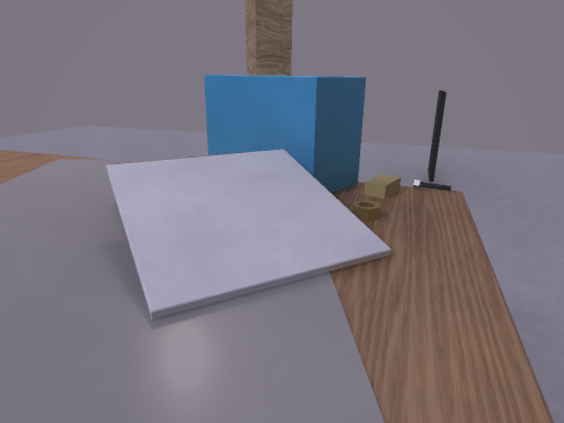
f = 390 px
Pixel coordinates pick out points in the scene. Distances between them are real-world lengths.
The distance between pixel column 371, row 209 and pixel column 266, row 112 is 5.4 inches.
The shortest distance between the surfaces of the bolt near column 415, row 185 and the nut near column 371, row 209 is 3.5 inches.
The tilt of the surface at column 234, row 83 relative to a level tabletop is 90 deg.
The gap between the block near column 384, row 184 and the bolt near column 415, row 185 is 0.5 inches.
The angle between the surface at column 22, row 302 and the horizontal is 0 deg.
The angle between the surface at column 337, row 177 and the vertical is 0 deg.
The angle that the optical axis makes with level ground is 19 deg.
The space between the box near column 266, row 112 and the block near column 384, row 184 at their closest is 0.7 inches.
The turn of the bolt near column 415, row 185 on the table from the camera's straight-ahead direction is 62 deg.
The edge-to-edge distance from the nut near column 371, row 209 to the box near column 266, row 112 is 1.8 inches.
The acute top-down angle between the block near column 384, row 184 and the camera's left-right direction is 53 deg.
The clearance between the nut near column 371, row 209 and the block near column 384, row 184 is 1.7 inches.
